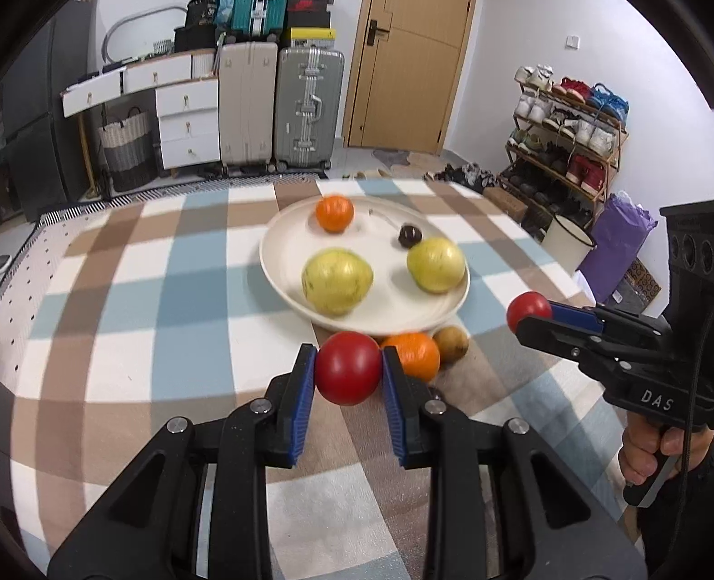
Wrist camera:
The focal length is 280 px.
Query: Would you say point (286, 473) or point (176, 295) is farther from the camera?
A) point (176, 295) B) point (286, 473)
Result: A
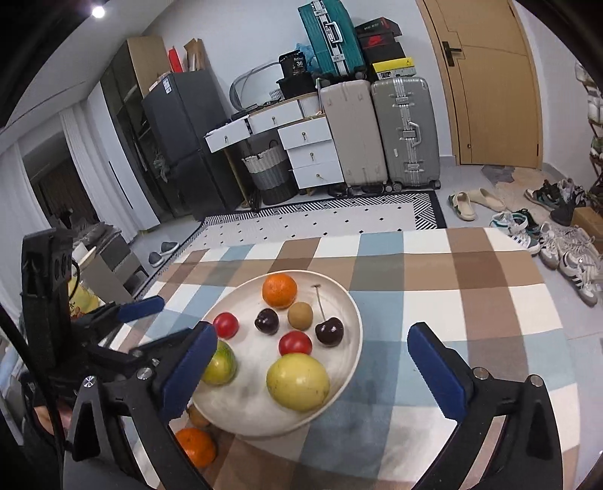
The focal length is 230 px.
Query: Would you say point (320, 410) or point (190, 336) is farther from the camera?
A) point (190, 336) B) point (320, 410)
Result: B
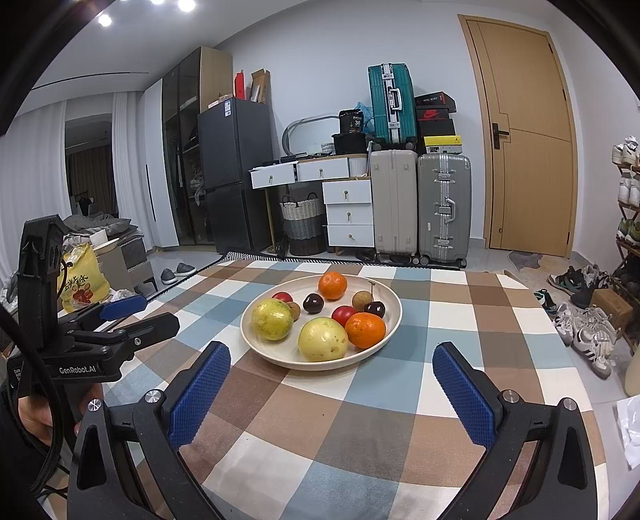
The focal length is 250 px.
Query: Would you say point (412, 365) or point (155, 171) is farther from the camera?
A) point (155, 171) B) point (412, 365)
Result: A
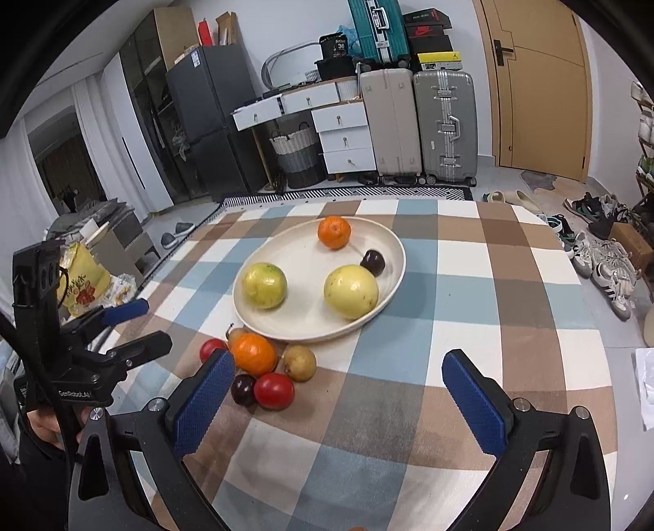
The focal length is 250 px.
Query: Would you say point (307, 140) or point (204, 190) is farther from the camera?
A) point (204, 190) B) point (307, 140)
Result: A
